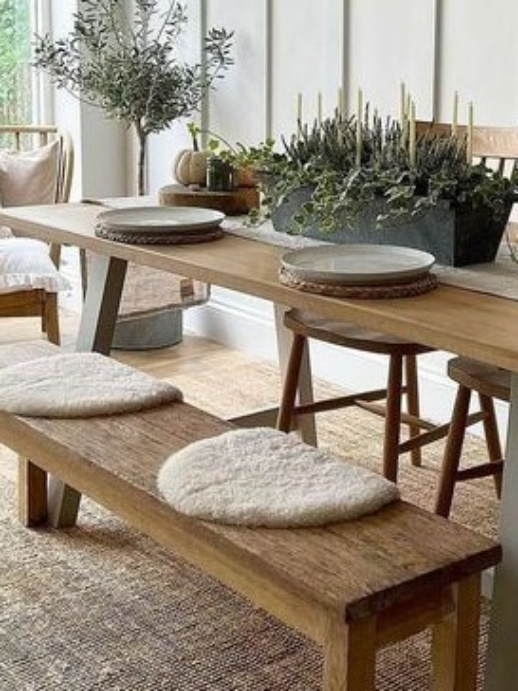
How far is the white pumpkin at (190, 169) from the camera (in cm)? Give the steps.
Endpoints: (190, 149), (190, 187)
Real size ≈ 9.2 cm
Size in pixels = 187 - 149 = 38 px
Focal length ≈ 1140 px
Distance = focal length * real size / size in pixels = 1140 * 9.2 / 38 = 276.0 cm
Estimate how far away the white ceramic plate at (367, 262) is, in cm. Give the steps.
Endpoints: (281, 264), (435, 264)
Real size ≈ 26.9 cm
Size in pixels = 435 - 281 = 154 px
Distance = focal length * real size / size in pixels = 1140 * 26.9 / 154 = 199.1 cm
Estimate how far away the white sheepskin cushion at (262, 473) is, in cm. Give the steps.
Endpoints: (155, 486), (396, 488)
Real size ≈ 37.7 cm
Size in pixels = sqrt((396 - 155)^2 + (488 - 486)^2) = 241 px
Distance = focal length * real size / size in pixels = 1140 * 37.7 / 241 = 178.3 cm
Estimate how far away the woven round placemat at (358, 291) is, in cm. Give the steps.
Endpoints: (281, 283), (438, 283)
Real size ≈ 26.3 cm
Size in pixels = 438 - 281 = 157 px
Distance = focal length * real size / size in pixels = 1140 * 26.3 / 157 = 191.0 cm
